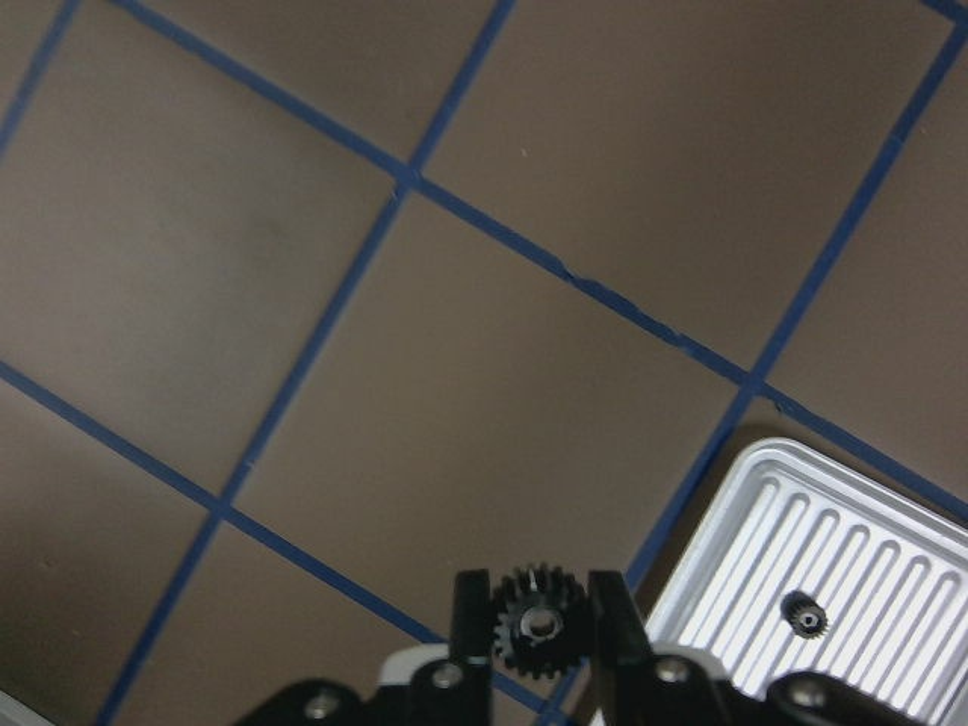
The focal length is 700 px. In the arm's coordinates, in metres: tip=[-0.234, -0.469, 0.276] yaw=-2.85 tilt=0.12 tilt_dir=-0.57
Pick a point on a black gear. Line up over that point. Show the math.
Black gear: pixel (539, 601)
Going straight down, the gripper lands at: (540, 621)
Offset right in the picture ≈ 0.000 m
Offset up in the picture ≈ 0.009 m
Picture right, in the arm's axes = (cos(yaw), sin(yaw)) = (cos(-2.85), sin(-2.85)) = (-0.958, -0.287)
Picture up, in the arm's axes = (-sin(yaw), cos(yaw)) = (0.287, -0.958)
Move = offset right × picture right + offset up × picture up = 0.000 × (-0.958, -0.287) + 0.009 × (0.287, -0.958) = (0.003, -0.009) m
Goal = tip + move = (-0.234, -0.469) + (0.003, -0.009) = (-0.231, -0.478) m
Length of the move = √(0.003² + (-0.009)²) = 0.009 m
Lined up before moving (within 0.02 m)? 0.009 < 0.02, so yes
